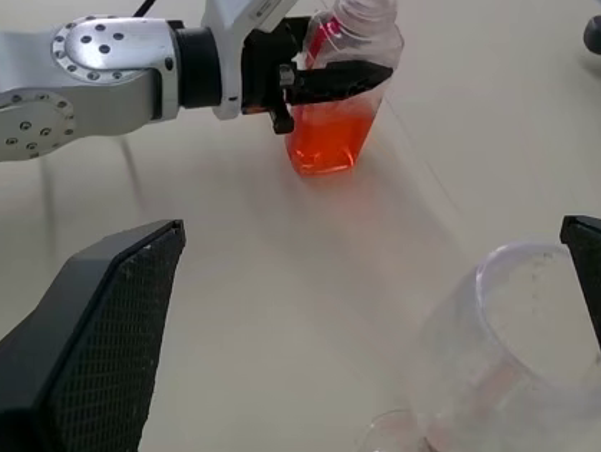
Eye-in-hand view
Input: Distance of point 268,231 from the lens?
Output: It's 40.4cm away.
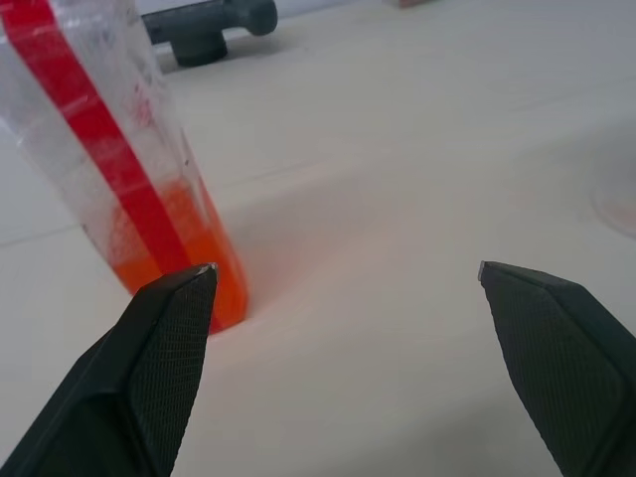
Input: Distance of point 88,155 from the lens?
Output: It's 11.8cm away.
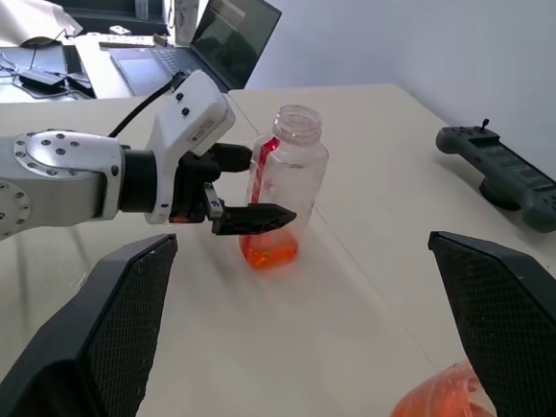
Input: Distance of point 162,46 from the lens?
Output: It's 115.2cm away.
